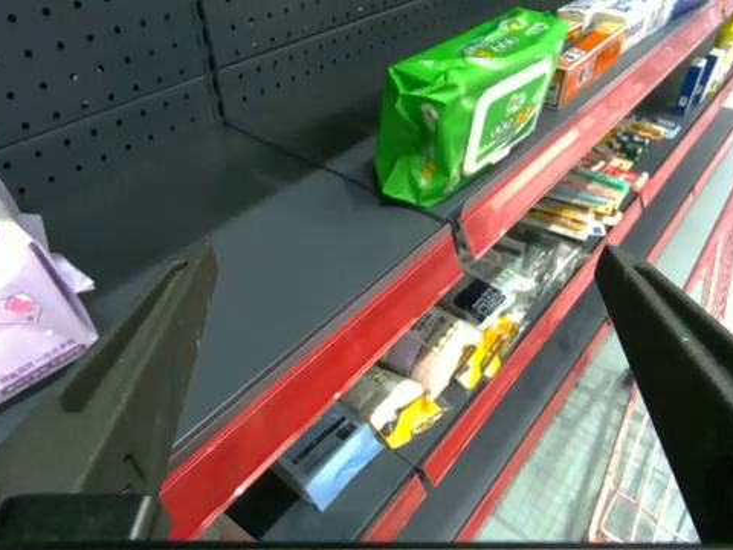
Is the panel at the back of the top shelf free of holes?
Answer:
No, it has many small holes.
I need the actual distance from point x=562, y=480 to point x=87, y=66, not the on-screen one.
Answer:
48.9 inches
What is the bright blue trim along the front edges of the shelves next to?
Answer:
The shelf trim is red, not blue.
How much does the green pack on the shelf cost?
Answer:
The photo doesn't show what the green pack costs.
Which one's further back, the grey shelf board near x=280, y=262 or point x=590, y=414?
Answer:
Point x=590, y=414
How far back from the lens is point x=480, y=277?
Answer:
32.5 inches
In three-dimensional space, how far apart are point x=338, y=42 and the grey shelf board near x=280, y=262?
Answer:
16.5 inches
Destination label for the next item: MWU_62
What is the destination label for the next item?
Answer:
The destination label for the next item is MWU_62.
